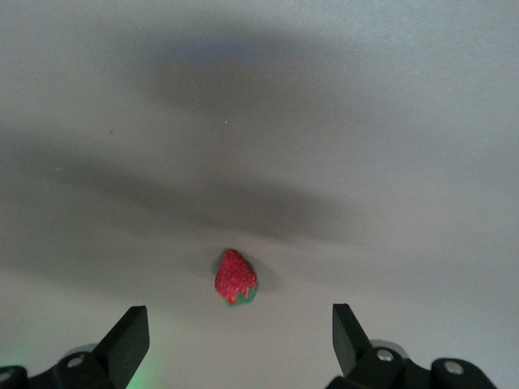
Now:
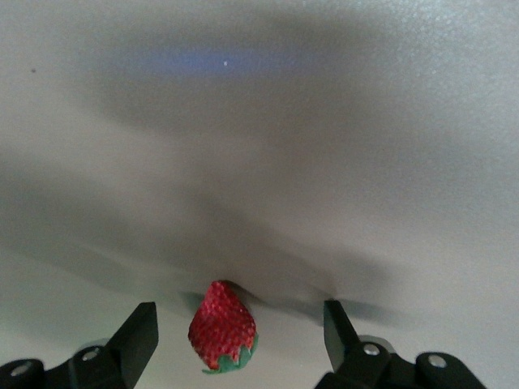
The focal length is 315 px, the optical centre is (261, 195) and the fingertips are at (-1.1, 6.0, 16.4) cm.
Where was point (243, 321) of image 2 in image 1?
[249, 273]
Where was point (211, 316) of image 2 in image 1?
[227, 271]
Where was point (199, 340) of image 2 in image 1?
[223, 287]
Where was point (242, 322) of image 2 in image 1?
[248, 273]
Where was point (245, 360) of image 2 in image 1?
[252, 296]
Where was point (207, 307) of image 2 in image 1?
[224, 266]
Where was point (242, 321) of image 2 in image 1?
[248, 273]
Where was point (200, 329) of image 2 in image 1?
[223, 280]
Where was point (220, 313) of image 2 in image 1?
[234, 269]
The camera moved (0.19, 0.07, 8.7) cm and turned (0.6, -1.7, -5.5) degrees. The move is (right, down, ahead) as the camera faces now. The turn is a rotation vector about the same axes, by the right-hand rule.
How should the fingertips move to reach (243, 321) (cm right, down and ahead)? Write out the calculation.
In image 1: (249, 273)
Lens distortion: small
Without the rotation = (249, 273) rotated by (-0.6, 1.7, 5.5) degrees = (251, 275)
Disparity in y = 275 - 321 = -46 px
Pixels from centre = 275 - 195 = 80 px
Depth = (focal length * move down - pixels from centre * move ahead) / disparity = (315 * 0.07 - 80 * 8.7) / (-46) = (22.05 - 696) / (-46) = -673.95 / (-46) = 14.7 cm
Right of the camera = (x - centre x) * depth / focal length = (243 - 261) * 14.7 / 315 = -0.8 cm
Down from the camera = (y - centre y) * depth / focal length = (321 - 195) * 14.7 / 315 = 5.9 cm
Offset = (right, down, depth) - fingertips = (-0.8, 5.9, 14.7) - (-1.1, 6.0, 16.4) = (0.3, -0.1, -1.7) cm
Between the fingers? yes
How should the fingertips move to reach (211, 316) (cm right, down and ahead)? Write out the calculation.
In image 1: (227, 271)
Lens distortion: small
Without the rotation = (227, 271) rotated by (-0.6, 1.7, 5.5) degrees = (229, 271)
Disparity in y = 271 - 316 = -45 px
Pixels from centre = 271 - 195 = 76 px
Depth = (focal length * move down - pixels from centre * move ahead) / disparity = (315 * 0.07 - 76 * 8.7) / (-45) = (22.05 - 661.2) / (-45) = -639.15 / (-45) = 14.2 cm
Right of the camera = (x - centre x) * depth / focal length = (211 - 261) * 14.2 / 315 = -2.3 cm
Down from the camera = (y - centre y) * depth / focal length = (316 - 195) * 14.2 / 315 = 5.5 cm
Offset = (right, down, depth) - fingertips = (-2.3, 5.5, 14.2) - (-1.1, 6.0, 16.4) = (-1.2, -0.5, -2.2) cm
Between the fingers? yes
